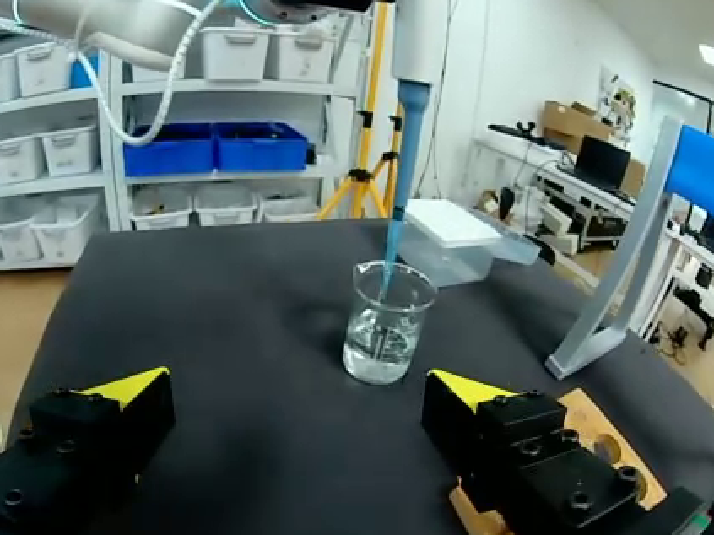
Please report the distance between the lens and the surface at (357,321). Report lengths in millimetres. About 262 millimetres.
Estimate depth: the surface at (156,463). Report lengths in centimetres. About 17.5 centimetres.
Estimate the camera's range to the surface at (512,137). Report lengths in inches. About 80.5 inches.
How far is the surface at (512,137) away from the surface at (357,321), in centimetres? About 222.7 centimetres.
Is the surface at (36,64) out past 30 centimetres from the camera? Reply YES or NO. YES.
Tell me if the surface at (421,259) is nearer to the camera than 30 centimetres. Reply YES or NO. NO.
